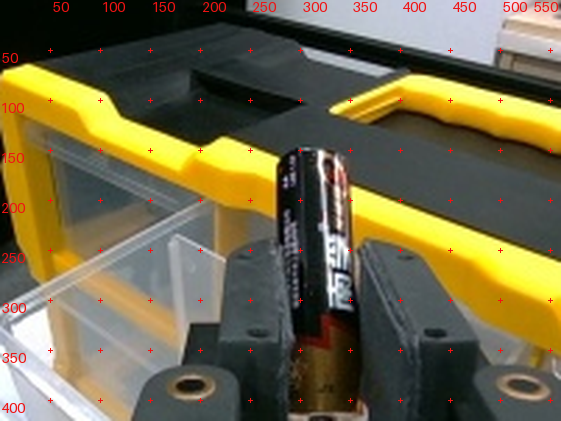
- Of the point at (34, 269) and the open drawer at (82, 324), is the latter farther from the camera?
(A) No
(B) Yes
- (A)
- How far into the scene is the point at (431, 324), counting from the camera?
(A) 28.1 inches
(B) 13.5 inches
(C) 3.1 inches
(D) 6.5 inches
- (C)
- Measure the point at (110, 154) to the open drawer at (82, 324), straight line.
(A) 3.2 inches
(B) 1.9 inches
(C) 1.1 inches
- (A)
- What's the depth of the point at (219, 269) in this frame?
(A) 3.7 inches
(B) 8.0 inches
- (B)
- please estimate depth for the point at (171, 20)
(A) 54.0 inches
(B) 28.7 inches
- (A)
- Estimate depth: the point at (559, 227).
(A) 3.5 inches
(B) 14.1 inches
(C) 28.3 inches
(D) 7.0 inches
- (D)
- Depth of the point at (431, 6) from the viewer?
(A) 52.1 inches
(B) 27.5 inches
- (A)
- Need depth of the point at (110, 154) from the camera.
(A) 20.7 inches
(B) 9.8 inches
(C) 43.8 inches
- (B)
